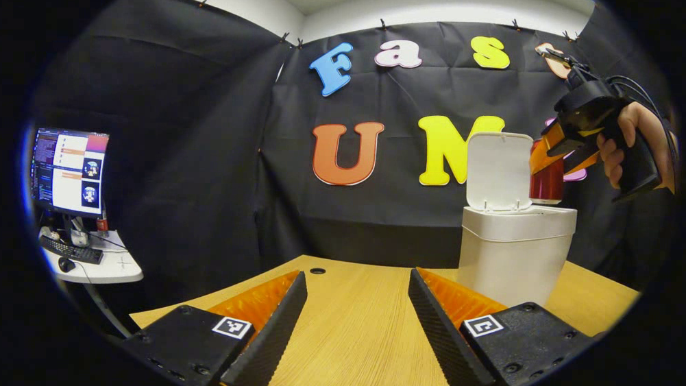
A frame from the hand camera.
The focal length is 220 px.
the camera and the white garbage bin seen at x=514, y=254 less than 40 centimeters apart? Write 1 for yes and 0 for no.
1

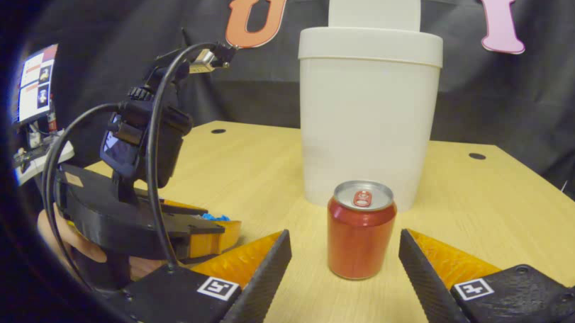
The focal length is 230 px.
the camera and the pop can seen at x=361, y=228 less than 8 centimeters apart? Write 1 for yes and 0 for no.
0

